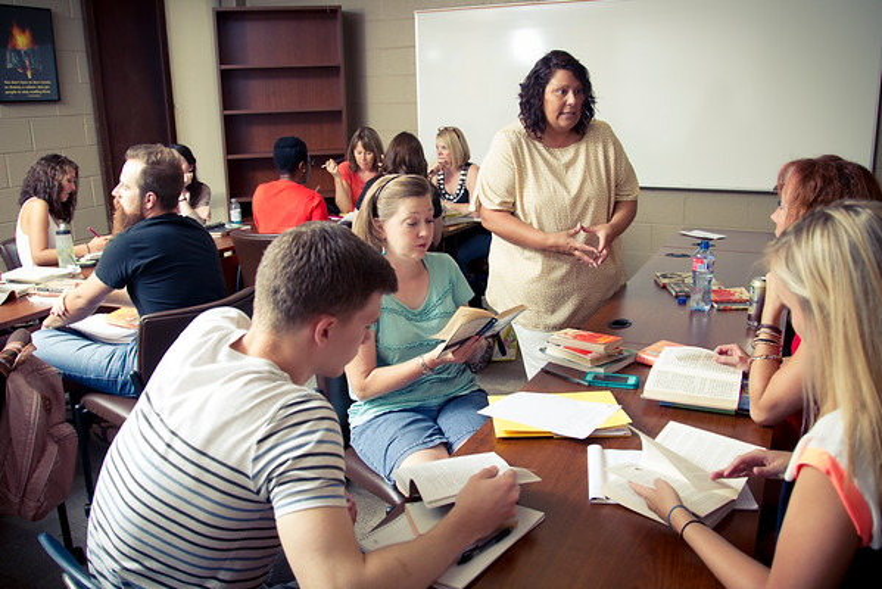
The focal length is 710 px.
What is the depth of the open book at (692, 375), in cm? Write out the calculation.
Edge pixels: (648, 373), (741, 390)
Physical span ≈ 22.5 cm
Span in pixels = √((741 - 648)² + (390 - 373)²) = 95 px
Distance from the camera = focal length · physical span / span in pixels = 710 · 22.5 / 95 = 168.2 cm
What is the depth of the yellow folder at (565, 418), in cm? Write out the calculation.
Edge pixels: (481, 413), (625, 413)
Physical span ≈ 30.0 cm
Span in pixels = 625 - 481 = 144 px
Distance from the camera = focal length · physical span / span in pixels = 710 · 30.0 / 144 = 147.9 cm
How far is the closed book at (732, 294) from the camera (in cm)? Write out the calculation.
Edge pixels: (711, 294), (749, 294)
Physical span ≈ 13.5 cm
Span in pixels = 749 - 711 = 38 px
Distance from the camera = focal length · physical span / span in pixels = 710 · 13.5 / 38 = 252.2 cm
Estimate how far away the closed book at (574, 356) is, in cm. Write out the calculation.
Edge pixels: (541, 349), (612, 359)
Physical span ≈ 18.7 cm
Span in pixels = √((612 - 541)² + (359 - 349)²) = 72 px
Distance from the camera = focal length · physical span / span in pixels = 710 · 18.7 / 72 = 184.4 cm
